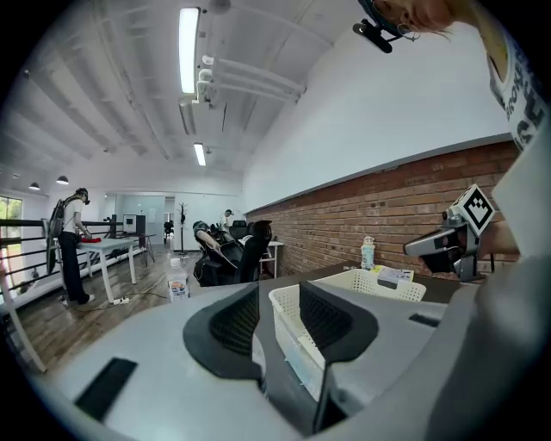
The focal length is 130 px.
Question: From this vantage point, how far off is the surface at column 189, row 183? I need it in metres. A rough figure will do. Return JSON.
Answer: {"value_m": 4.0}

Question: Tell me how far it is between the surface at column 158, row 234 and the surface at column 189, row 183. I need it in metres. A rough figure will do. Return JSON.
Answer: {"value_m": 2.1}

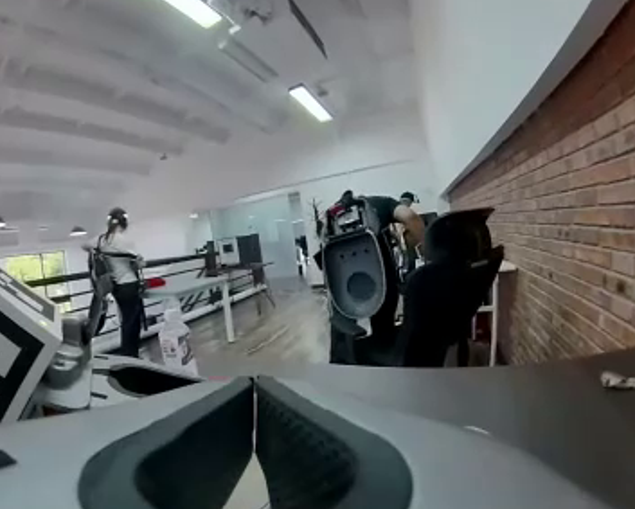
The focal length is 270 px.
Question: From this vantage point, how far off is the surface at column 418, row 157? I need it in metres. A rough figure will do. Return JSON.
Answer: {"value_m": 4.4}

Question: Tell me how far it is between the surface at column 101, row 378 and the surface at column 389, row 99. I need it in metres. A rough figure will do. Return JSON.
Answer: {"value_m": 5.1}

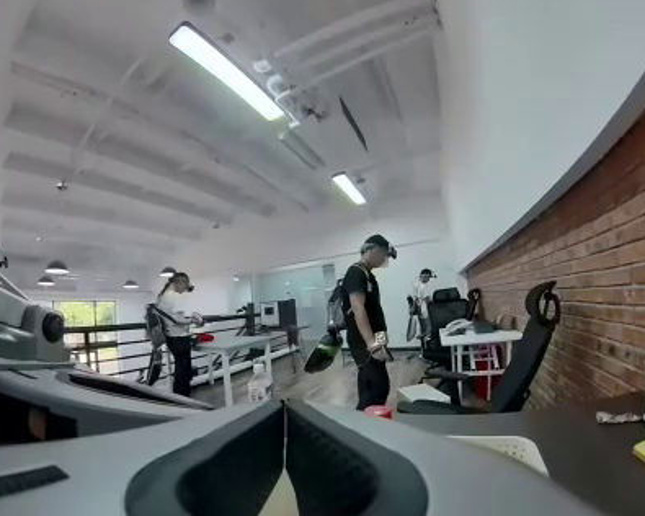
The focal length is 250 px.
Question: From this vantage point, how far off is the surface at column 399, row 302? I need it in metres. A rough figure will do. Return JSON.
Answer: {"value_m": 4.7}

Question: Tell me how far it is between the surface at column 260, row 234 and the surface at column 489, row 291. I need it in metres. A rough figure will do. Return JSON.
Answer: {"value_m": 4.7}

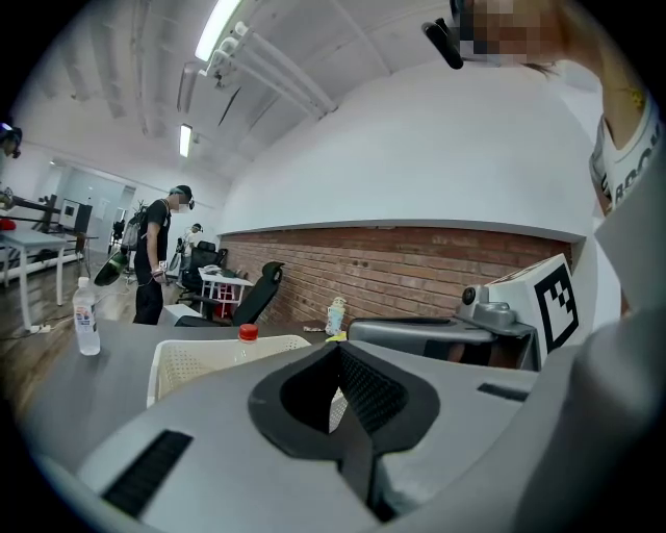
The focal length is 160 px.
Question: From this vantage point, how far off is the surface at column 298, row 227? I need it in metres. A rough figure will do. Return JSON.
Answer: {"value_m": 1.3}

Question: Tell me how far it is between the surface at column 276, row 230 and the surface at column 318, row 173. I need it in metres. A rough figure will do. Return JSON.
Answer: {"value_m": 0.8}

